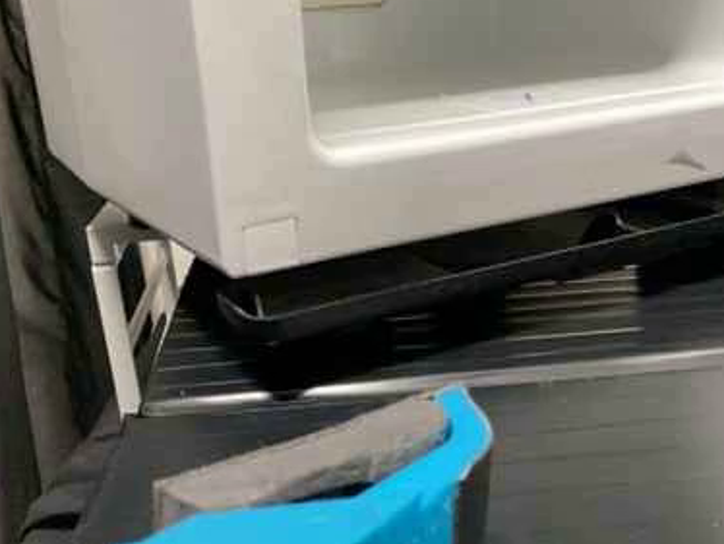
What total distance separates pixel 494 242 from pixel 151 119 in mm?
130

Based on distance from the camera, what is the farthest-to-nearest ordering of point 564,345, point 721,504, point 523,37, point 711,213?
point 523,37
point 711,213
point 564,345
point 721,504

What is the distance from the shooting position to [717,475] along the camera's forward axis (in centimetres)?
22.1

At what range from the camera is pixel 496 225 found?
0.329 meters

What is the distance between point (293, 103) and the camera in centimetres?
26.3

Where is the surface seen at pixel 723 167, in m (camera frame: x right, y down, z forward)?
(0.149, -0.043, 0.367)

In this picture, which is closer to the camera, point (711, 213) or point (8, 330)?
point (711, 213)

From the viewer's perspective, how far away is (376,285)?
0.296 m

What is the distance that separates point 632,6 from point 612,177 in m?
0.202

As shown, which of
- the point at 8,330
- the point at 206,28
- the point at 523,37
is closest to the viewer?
the point at 206,28

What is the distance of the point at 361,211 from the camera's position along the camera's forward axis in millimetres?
284

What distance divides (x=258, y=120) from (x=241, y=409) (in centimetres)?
8.8

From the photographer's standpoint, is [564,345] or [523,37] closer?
[564,345]

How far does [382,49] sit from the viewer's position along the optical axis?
57.2cm

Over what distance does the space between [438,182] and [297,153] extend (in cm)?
5.4

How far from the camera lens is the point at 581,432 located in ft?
0.807

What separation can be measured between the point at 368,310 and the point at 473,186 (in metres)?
0.057

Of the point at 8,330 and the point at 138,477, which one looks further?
the point at 8,330

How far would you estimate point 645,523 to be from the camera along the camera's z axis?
0.663 feet

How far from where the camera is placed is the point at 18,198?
0.757 m

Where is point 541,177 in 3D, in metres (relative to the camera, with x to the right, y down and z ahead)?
(0.065, -0.034, 0.317)

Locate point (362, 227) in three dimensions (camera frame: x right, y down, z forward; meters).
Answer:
(0.000, -0.015, 0.285)

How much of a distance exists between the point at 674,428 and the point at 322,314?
0.111m
